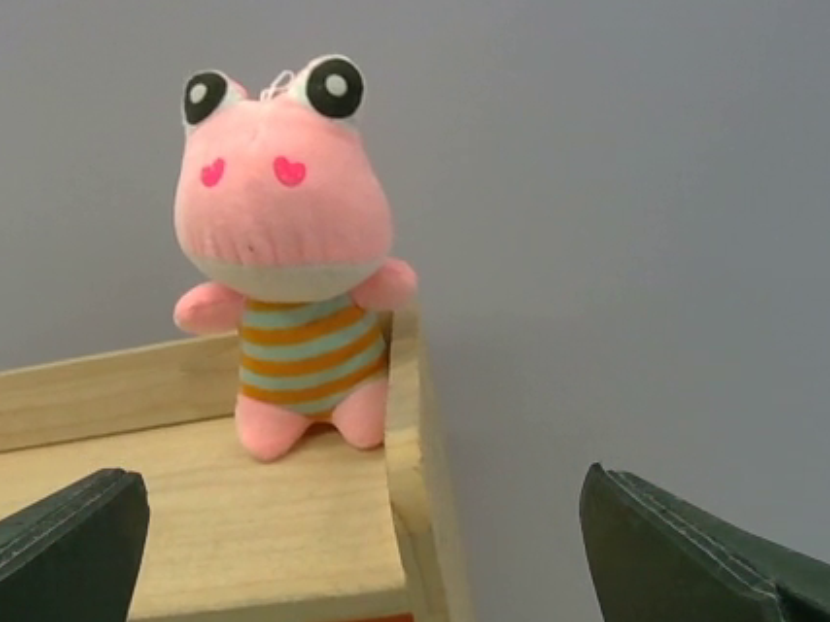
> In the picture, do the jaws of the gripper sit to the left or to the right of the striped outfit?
right
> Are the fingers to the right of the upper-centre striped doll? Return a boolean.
true
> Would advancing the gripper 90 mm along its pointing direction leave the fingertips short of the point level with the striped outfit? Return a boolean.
true
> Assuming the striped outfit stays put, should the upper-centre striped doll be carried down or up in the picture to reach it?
down
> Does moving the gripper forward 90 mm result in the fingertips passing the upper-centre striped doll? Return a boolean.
false
